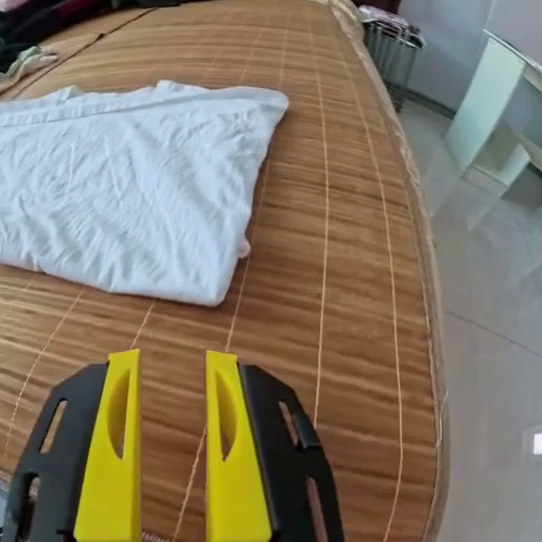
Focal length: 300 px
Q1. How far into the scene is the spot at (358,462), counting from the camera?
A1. 0.172 m.

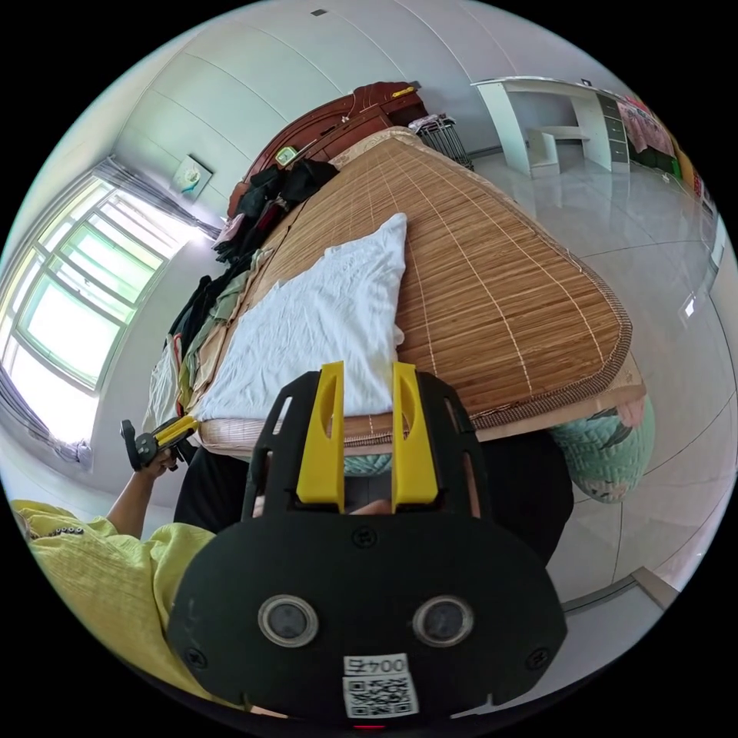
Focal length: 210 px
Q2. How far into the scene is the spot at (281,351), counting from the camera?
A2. 0.365 m.

